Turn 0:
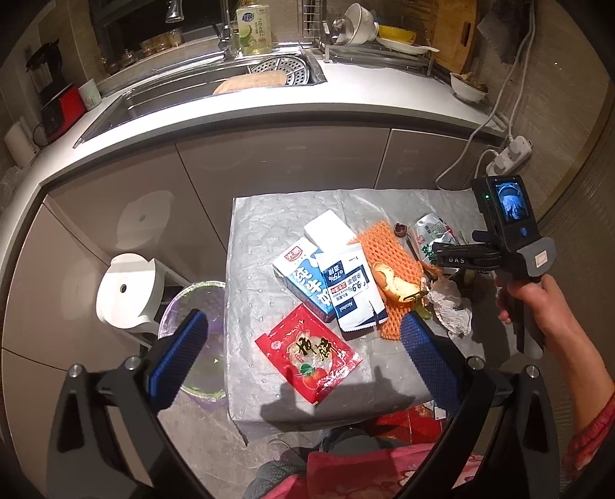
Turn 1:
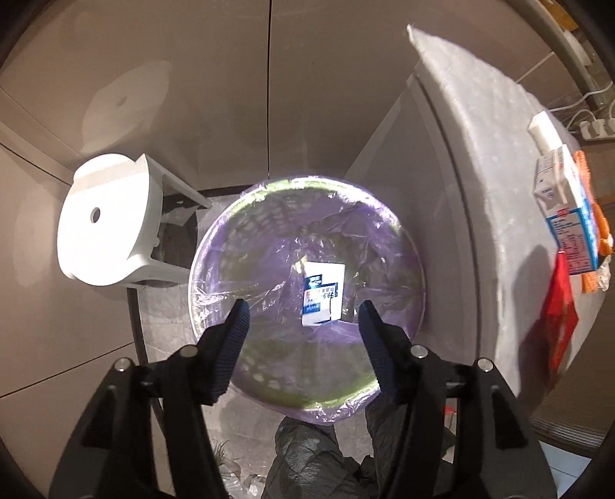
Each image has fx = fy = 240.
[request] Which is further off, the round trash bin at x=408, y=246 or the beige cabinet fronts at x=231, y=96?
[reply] The beige cabinet fronts
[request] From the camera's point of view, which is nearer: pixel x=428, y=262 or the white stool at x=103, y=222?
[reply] Pixel x=428, y=262
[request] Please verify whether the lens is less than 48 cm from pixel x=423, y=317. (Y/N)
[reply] Y
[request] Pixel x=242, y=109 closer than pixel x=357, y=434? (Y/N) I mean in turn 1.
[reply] Y
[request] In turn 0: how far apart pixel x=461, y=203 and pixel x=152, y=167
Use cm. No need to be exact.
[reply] ~71 cm
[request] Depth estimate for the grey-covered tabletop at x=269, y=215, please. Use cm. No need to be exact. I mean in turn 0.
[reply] ~42 cm
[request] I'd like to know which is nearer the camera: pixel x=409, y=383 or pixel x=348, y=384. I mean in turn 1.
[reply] Pixel x=409, y=383
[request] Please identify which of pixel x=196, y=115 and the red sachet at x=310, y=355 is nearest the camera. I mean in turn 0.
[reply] The red sachet at x=310, y=355
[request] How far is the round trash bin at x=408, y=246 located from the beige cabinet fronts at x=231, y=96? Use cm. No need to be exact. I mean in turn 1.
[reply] ~36 cm
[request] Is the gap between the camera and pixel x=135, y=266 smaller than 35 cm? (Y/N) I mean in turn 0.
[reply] N
